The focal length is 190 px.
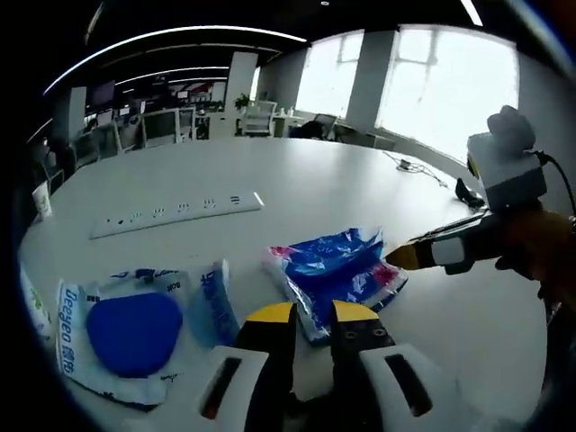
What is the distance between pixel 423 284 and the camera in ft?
0.653

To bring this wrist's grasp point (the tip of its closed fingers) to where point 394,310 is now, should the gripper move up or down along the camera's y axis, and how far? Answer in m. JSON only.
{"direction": "down", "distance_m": 0.039}

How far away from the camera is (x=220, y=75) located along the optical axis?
374.7cm

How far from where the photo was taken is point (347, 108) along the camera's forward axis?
2.521m

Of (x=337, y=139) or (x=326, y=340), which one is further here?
(x=337, y=139)

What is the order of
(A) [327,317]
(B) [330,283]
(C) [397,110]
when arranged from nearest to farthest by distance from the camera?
(A) [327,317] < (B) [330,283] < (C) [397,110]

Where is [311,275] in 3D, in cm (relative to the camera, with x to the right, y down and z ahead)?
(0.4, 4.4, 15.3)

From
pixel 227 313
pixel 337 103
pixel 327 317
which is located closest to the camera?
pixel 227 313

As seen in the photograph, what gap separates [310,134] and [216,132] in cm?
134.7

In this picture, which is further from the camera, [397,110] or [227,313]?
[397,110]

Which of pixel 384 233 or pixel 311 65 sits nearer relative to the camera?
pixel 384 233

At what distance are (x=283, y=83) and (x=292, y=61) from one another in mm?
629

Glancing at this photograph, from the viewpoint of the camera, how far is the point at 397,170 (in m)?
0.717

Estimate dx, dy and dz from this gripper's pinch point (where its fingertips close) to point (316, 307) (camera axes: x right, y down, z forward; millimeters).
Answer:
(10, 18, 19)

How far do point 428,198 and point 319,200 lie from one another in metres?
0.392

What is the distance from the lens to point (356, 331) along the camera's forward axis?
80 millimetres

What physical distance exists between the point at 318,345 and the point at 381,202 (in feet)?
1.069

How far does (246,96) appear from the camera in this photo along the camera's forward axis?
8.759 ft

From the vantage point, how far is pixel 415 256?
160 mm

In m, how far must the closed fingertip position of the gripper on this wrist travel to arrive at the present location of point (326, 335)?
0.039

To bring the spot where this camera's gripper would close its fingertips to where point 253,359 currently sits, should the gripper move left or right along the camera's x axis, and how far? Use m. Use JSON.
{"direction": "left", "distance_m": 0.017}

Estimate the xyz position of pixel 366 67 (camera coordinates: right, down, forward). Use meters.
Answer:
(0.877, -2.252, 2.008)

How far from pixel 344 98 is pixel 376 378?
330.1 centimetres

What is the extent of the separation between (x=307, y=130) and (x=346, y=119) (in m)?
0.846

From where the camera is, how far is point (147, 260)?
0.153m

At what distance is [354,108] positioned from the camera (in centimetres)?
242.3

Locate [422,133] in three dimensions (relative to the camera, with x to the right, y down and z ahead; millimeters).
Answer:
(1309, -1001, 1700)
